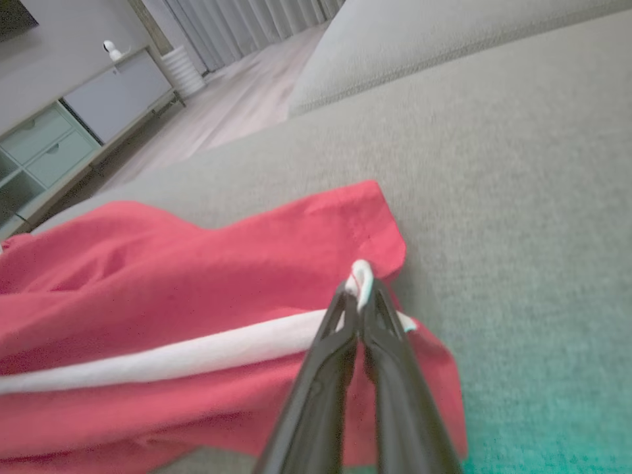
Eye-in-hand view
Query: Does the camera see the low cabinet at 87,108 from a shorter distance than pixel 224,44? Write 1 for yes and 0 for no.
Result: 1
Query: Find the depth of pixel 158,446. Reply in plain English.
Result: 118mm.
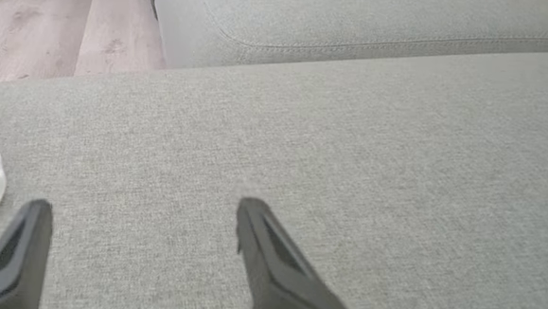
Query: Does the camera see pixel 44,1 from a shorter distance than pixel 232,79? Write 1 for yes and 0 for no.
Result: 0
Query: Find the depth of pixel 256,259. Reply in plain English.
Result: 93mm.
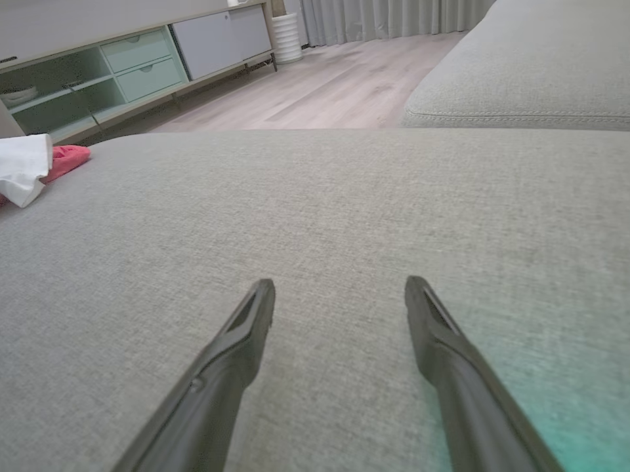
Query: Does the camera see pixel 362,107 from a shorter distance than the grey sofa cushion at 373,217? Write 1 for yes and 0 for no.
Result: 0
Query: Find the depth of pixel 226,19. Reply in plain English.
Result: 2333mm.
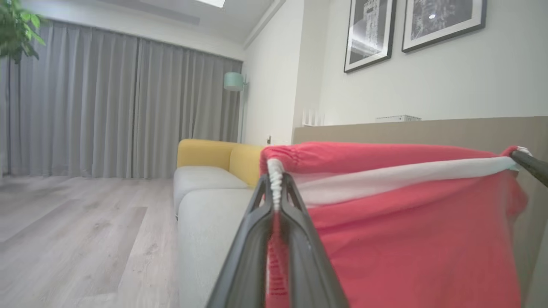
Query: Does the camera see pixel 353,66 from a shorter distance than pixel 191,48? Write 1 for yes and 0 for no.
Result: 1
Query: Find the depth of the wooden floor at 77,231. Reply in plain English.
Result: 1358mm.
